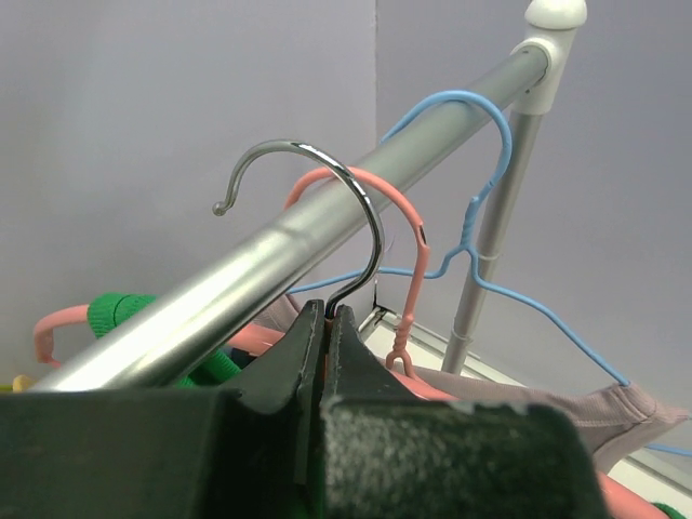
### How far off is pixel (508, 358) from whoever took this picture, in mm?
Pixel (508, 358) sits about 693 millimetres away.

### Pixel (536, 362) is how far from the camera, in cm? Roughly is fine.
Close to 66 centimetres.

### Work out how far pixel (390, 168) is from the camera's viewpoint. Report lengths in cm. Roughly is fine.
Maybe 14 centimetres.

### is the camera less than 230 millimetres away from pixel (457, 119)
Yep

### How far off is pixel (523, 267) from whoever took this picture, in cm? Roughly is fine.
Roughly 56 centimetres.

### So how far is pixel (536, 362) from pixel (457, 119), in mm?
I get 588 millimetres.

